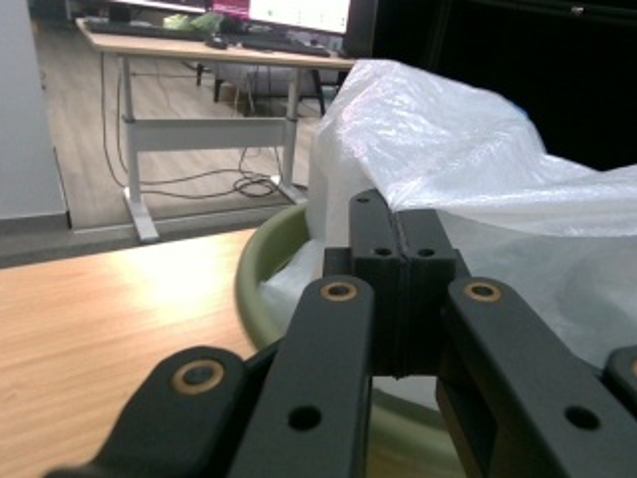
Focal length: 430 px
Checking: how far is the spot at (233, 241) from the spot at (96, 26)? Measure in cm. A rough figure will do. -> Straight line: 131 cm.
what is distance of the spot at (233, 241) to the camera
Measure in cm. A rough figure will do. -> It's about 62 cm away.
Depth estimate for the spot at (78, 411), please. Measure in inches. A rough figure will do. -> Its depth is about 14 in.
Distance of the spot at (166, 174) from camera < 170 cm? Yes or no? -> No.
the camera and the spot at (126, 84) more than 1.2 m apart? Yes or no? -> Yes.
